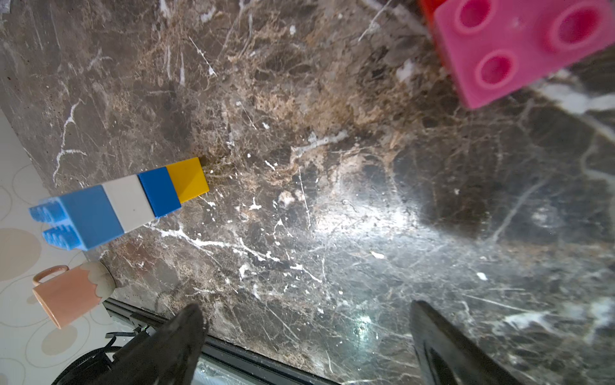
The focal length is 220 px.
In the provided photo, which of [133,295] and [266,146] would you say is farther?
[133,295]

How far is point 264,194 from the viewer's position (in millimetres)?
180

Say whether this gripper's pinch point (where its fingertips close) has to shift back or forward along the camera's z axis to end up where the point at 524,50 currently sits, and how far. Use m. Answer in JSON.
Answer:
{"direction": "back", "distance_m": 0.035}

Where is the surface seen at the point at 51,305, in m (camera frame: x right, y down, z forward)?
(-0.466, 0.193, 0.392)

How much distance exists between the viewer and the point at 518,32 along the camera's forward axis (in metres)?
0.06

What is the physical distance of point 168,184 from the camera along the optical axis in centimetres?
16.4

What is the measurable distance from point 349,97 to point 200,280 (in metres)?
0.28

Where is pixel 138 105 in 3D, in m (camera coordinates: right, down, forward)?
(-0.172, -0.082, 0.220)

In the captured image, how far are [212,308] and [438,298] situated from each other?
0.28 metres

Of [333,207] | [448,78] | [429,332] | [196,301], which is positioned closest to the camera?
[429,332]

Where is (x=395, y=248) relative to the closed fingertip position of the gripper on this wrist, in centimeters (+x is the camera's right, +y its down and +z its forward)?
(5.8, -1.6, 4.7)

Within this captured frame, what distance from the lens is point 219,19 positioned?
5.73 inches

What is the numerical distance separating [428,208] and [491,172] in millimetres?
33

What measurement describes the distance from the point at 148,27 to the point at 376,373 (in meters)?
0.34

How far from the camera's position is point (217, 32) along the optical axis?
150 mm

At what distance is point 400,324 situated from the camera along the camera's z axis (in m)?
0.16

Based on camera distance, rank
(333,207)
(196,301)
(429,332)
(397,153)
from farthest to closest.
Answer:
(196,301) → (333,207) → (397,153) → (429,332)

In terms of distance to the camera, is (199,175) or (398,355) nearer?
(398,355)

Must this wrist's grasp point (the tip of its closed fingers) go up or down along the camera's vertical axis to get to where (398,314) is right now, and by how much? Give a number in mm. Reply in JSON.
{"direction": "down", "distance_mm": 33}

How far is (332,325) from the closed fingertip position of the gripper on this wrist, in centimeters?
12.0

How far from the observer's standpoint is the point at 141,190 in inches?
5.83

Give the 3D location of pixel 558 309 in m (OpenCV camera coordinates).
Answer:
(0.130, 0.057, 0.111)

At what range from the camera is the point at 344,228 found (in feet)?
0.51

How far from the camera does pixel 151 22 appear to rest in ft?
0.57

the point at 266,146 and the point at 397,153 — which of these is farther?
the point at 266,146

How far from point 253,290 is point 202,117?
0.17 m

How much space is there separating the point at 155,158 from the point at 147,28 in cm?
11.4
